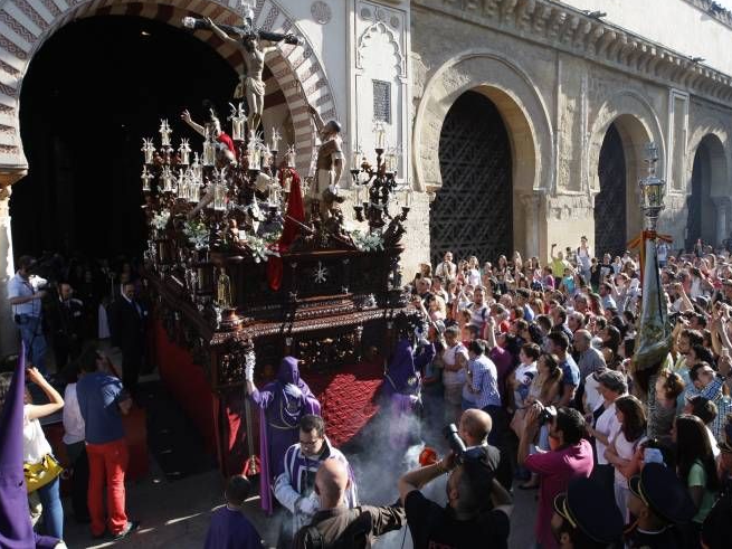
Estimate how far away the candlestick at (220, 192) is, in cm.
500.8
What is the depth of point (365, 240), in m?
5.97
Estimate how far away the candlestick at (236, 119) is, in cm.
557.4
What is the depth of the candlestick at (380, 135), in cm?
602.7
